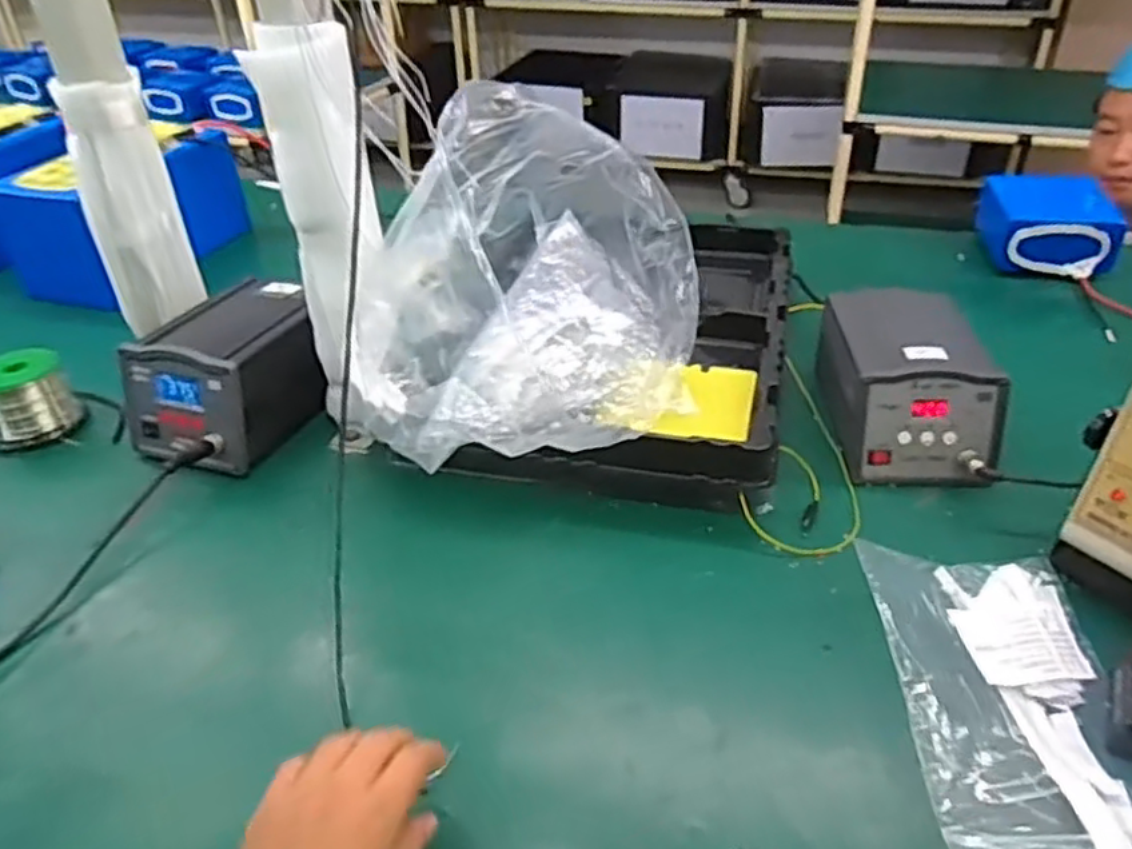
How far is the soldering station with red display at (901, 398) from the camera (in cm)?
79.8
